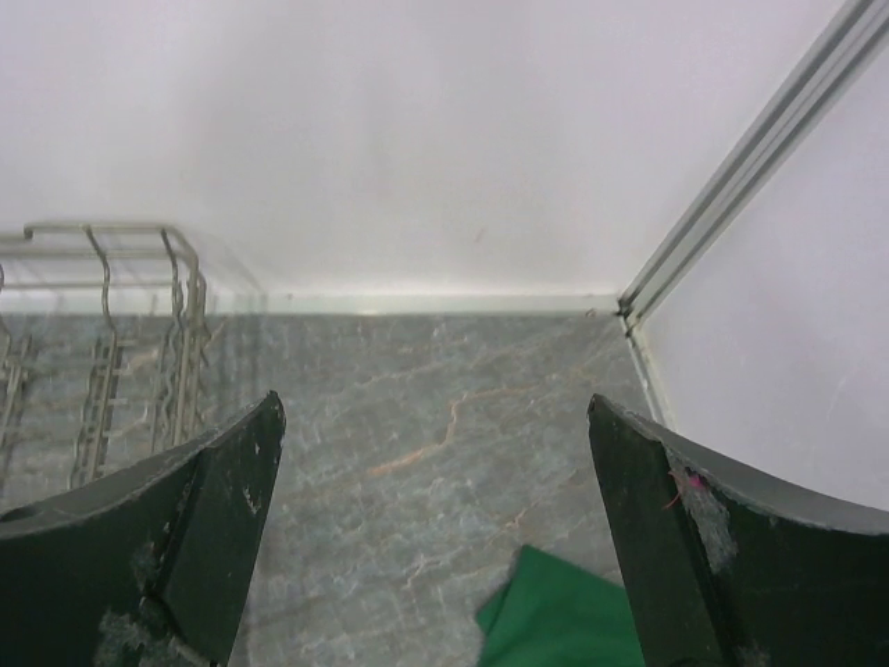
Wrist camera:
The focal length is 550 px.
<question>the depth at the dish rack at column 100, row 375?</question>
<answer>0.477 m</answer>
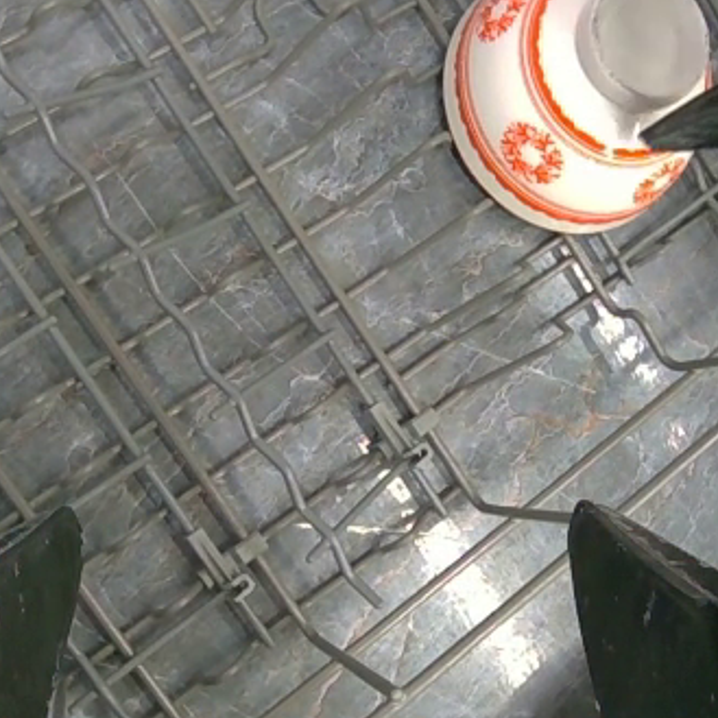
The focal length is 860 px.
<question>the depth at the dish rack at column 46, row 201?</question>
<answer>0.310 m</answer>
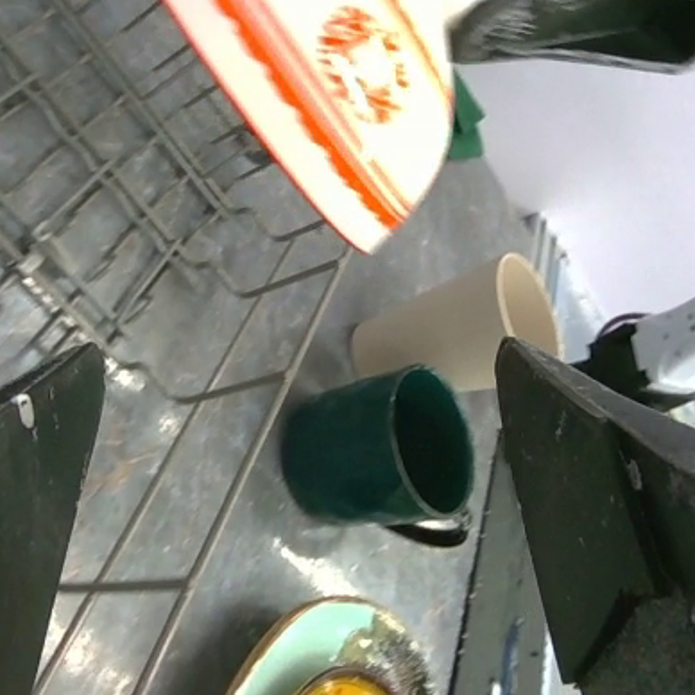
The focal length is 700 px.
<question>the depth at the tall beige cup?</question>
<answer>0.454 m</answer>
